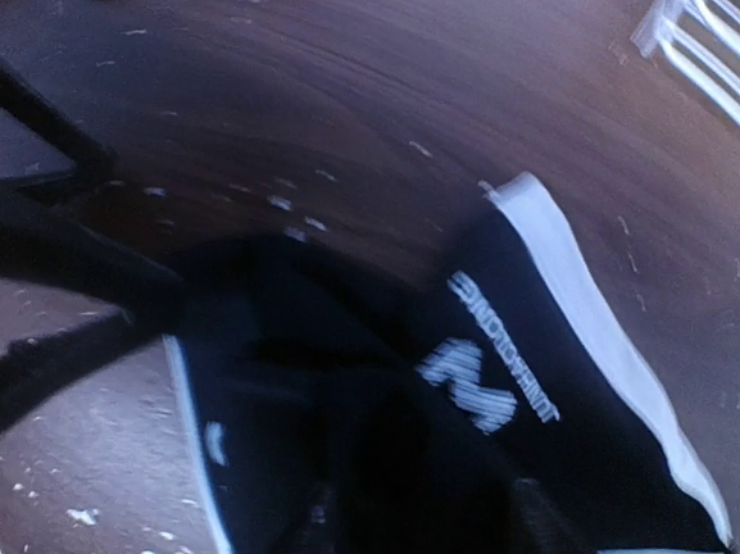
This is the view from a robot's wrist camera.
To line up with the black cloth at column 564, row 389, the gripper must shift right.
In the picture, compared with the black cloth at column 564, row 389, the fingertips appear lower.
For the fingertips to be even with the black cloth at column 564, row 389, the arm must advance 0.044 m.
